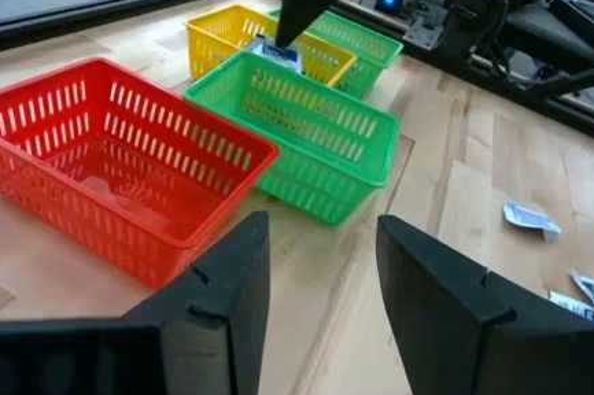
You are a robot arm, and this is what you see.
Compared with the fingertips, the red bin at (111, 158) sits off to the side by 6 in to the left.
Along the gripper's pointing direction, the red bin lies ahead of the fingertips by 9 in.
